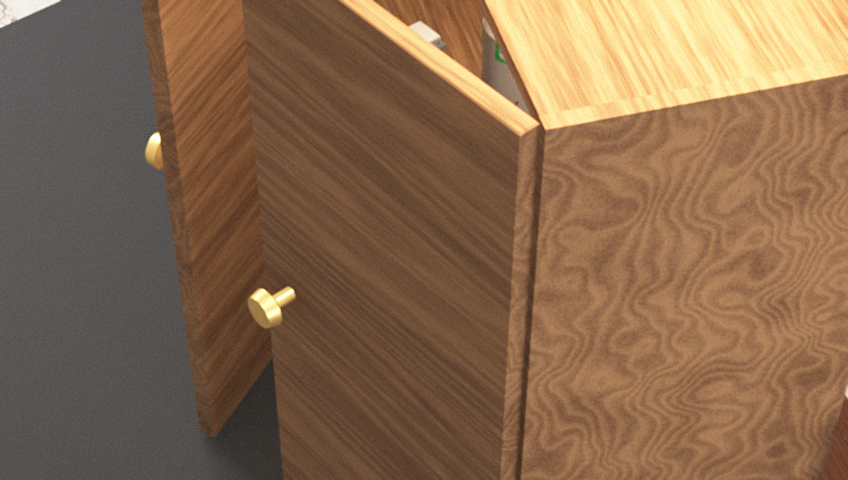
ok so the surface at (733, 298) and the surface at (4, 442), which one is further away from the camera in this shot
The surface at (4, 442)
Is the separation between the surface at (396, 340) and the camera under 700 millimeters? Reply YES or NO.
NO
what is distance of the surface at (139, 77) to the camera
1844 millimeters
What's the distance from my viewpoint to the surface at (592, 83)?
948 millimeters
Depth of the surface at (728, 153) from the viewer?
973 millimeters
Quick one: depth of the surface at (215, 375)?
1479 millimeters
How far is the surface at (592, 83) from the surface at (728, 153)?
87 millimeters
